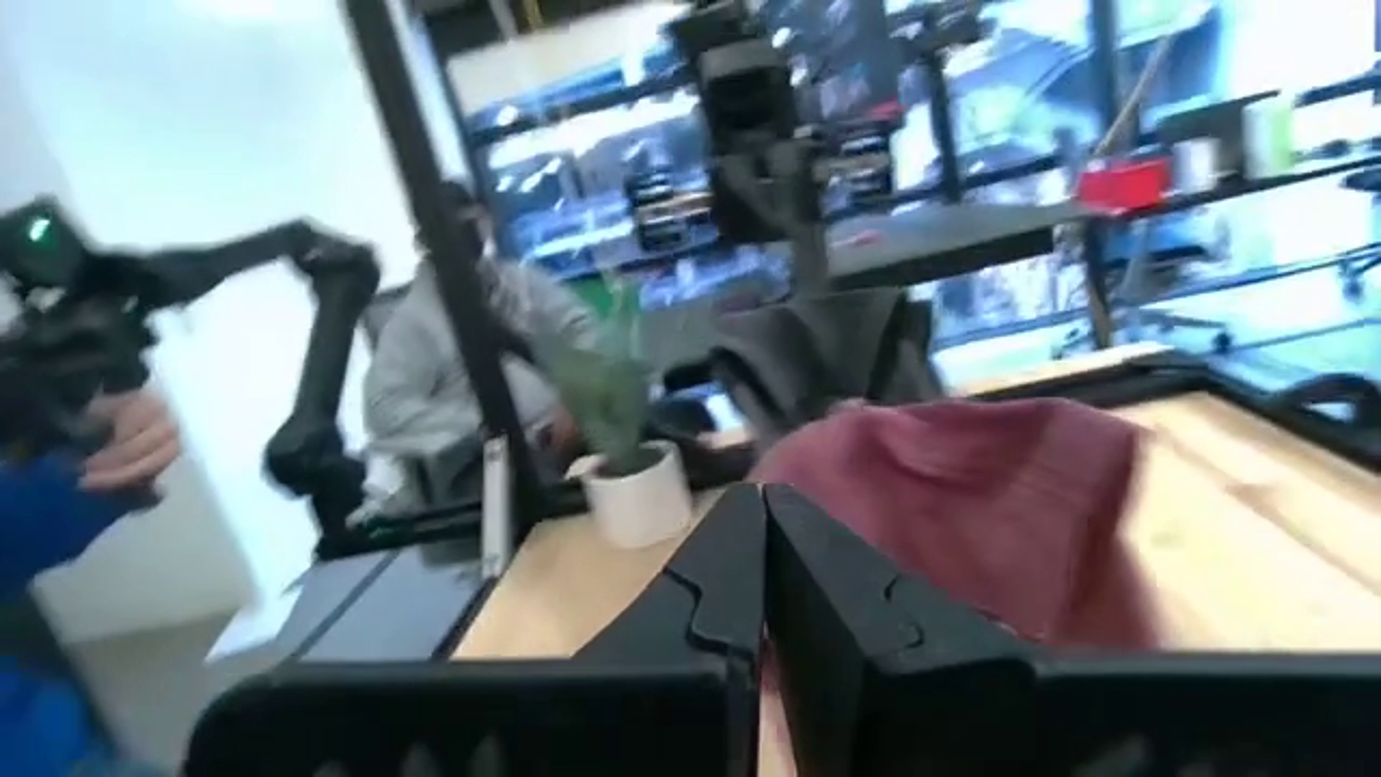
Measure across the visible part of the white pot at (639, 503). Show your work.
True span ≈ 9.8 cm
Edge pixels: (589, 509), (685, 483)
Span in the image = √((685 − 589)² + (509 − 483)²) = 99 px
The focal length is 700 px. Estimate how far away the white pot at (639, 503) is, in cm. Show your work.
Depth = focal length × true span / span in the image = 700 × 9.8 / 99 = 69.3 cm
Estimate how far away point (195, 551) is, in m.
2.83
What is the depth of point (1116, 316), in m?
2.87
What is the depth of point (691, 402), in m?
1.12
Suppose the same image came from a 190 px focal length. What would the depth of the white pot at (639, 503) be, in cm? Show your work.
Depth = focal length × true span / span in the image = 190 × 9.8 / 99 = 18.8 cm
